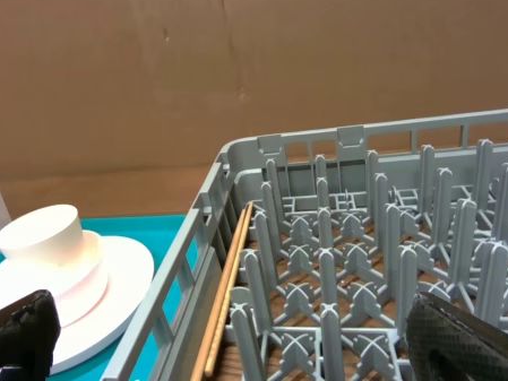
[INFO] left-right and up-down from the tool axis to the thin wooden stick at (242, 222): 1.2 centimeters to the right / 15.8 centimeters down
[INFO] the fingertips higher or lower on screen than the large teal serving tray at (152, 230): lower
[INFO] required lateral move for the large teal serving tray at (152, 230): left
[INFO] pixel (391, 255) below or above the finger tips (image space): above
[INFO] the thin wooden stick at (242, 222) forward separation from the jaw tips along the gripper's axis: 30.0 centimeters
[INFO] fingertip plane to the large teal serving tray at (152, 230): 34.4 centimeters
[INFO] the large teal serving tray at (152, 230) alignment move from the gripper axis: 10.8 centimeters to the left / 19.9 centimeters down
